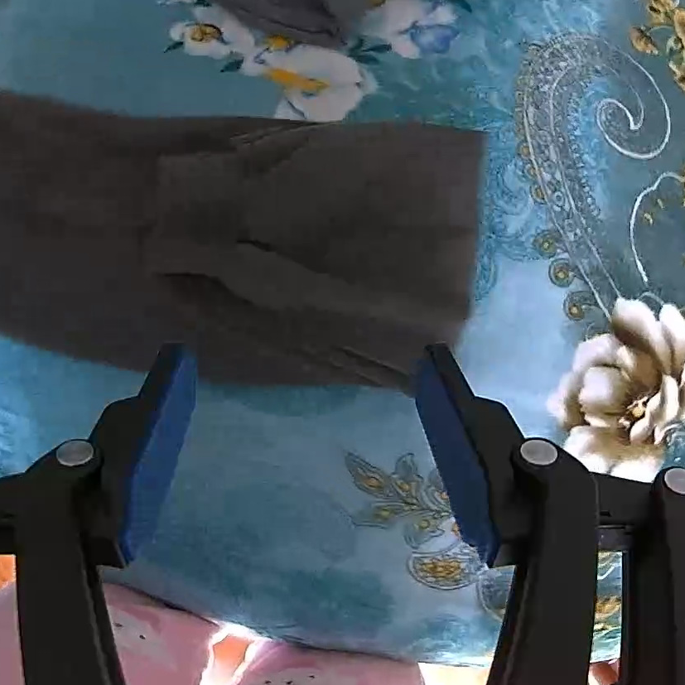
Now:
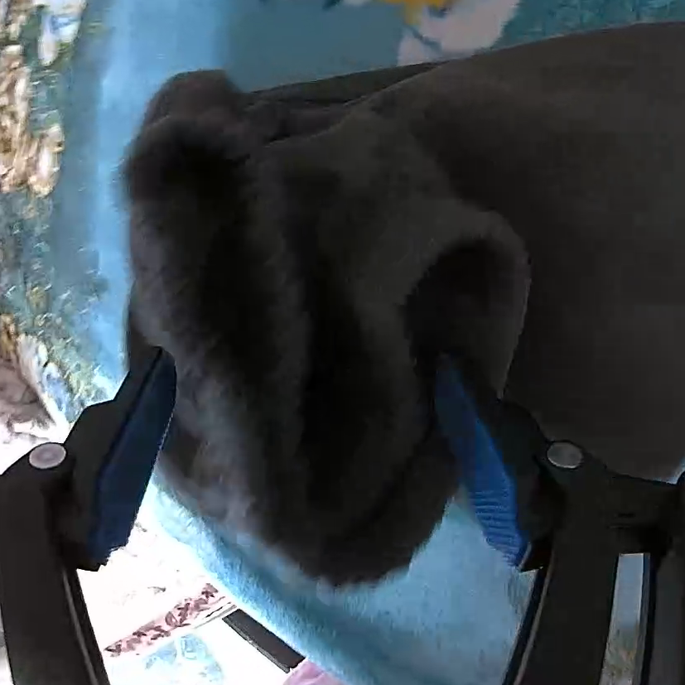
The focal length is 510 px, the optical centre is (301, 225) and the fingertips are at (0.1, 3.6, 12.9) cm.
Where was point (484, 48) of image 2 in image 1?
[334, 121]
